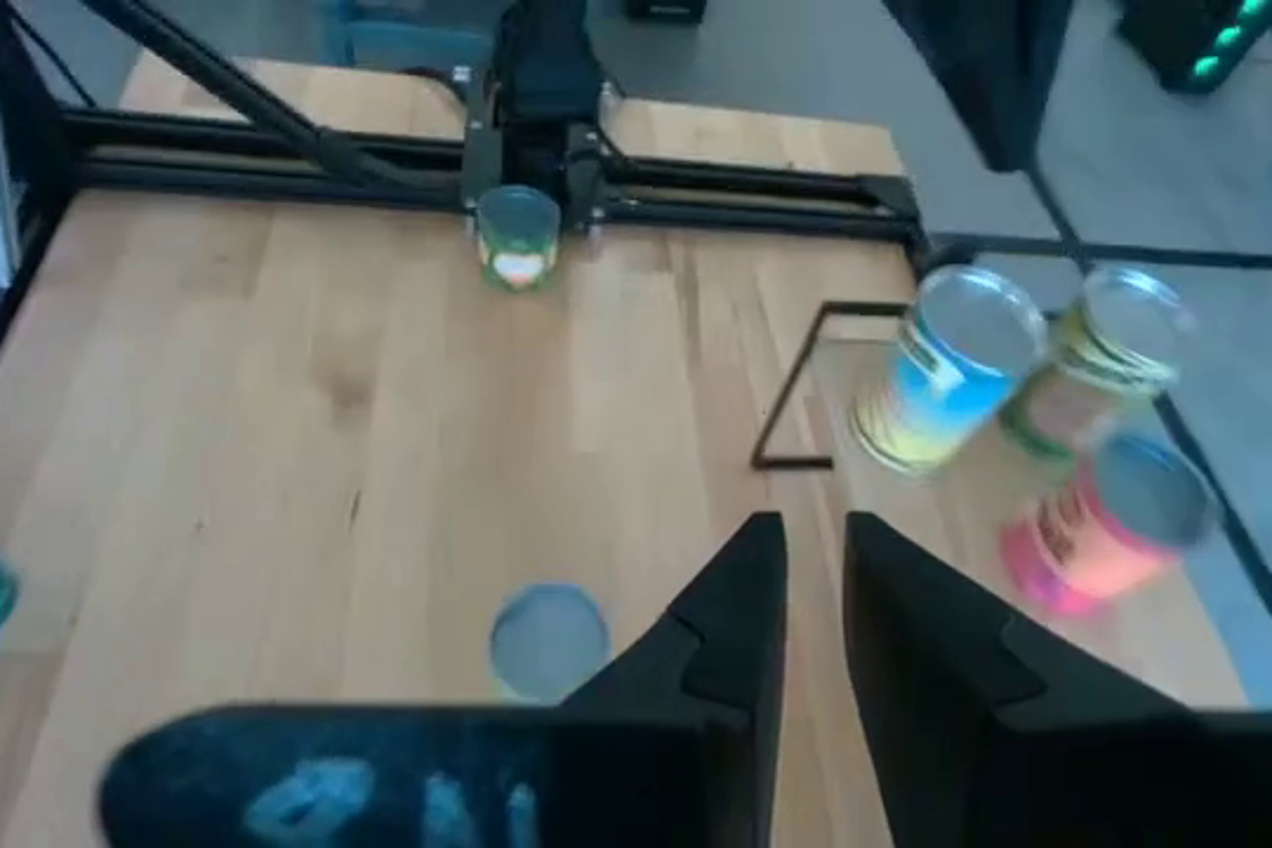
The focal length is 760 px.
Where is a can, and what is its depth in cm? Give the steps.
Pixel: (971, 340)
Endpoints: (895, 466), (1005, 280)
Size in pixels = sqrt((1005 - 895)^2 + (466 - 280)^2) = 216 px
Physical size: about 11.4 cm
Distance = focal length * physical size / size in pixels = 760 * 11.4 / 216 = 40.1 cm
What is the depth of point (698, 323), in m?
0.657
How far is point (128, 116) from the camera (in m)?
0.614
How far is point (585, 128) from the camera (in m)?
0.649
